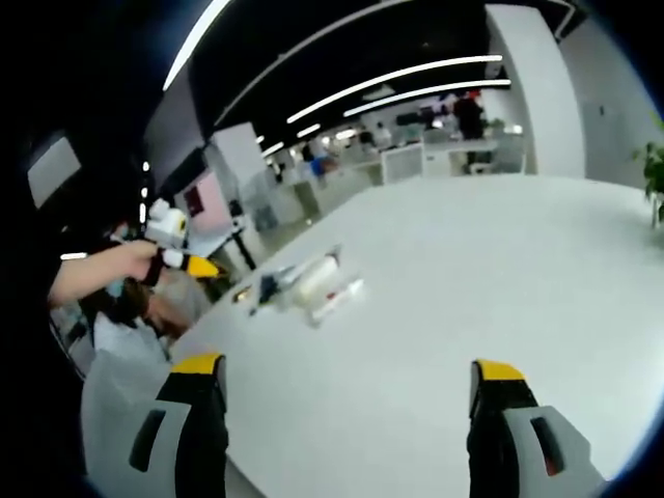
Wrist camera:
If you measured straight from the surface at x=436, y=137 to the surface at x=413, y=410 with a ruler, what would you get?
457.3 cm
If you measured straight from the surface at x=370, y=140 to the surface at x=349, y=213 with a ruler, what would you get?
481.7 cm
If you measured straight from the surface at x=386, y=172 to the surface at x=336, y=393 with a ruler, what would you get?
176.3 cm
